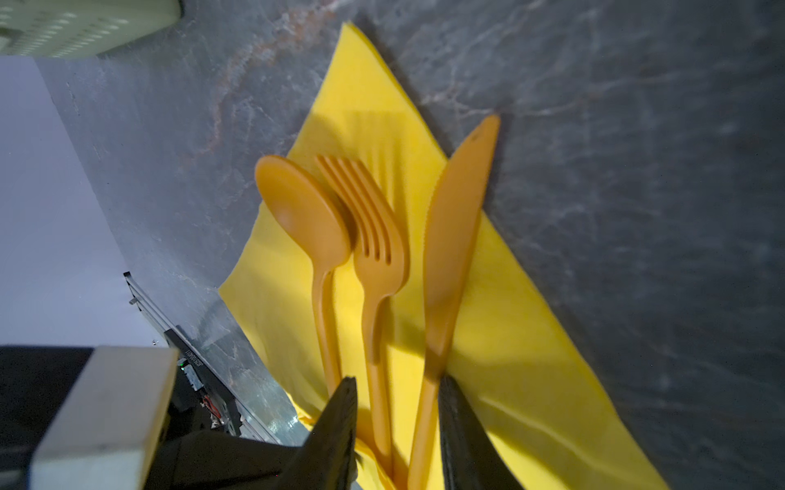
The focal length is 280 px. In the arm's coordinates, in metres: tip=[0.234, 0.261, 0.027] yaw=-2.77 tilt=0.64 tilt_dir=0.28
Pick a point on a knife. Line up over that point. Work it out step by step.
Knife: pixel (459, 192)
Going straight down, the gripper lands at: (414, 366)
Offset right in the picture ≈ 0.013 m
Offset up in the picture ≈ 0.066 m
Picture right, in the arm's axes = (cos(yaw), sin(yaw)) = (cos(-2.77), sin(-2.77)) = (-0.932, -0.363)
Picture up, in the arm's axes = (-sin(yaw), cos(yaw)) = (0.363, -0.932)
Move = offset right * picture right + offset up * picture up = 0.013 * (-0.932, -0.363) + 0.066 * (0.363, -0.932) = (0.012, -0.066) m
New position = tip + move = (0.234, 0.261) + (0.012, -0.066) = (0.246, 0.195) m
Distance to move = sqrt(0.012^2 + (-0.066)^2) = 0.067 m
Lined up already (within 0.02 m)? 0.067 >= 0.02, so no
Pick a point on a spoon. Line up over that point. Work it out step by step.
Spoon: pixel (303, 210)
Going straight down, the gripper lands at: (414, 366)
Offset right in the picture ≈ -0.040 m
Offset up in the picture ≈ 0.053 m
Picture right, in the arm's axes = (cos(yaw), sin(yaw)) = (cos(-2.77), sin(-2.77)) = (-0.932, -0.363)
Picture up, in the arm's axes = (-sin(yaw), cos(yaw)) = (0.363, -0.932)
Move = offset right * picture right + offset up * picture up = -0.040 * (-0.932, -0.363) + 0.053 * (0.363, -0.932) = (0.057, -0.035) m
New position = tip + move = (0.234, 0.261) + (0.057, -0.035) = (0.291, 0.226) m
Distance to move = sqrt(0.057^2 + (-0.035)^2) = 0.067 m
Lined up already (within 0.02 m)? 0.067 >= 0.02, so no
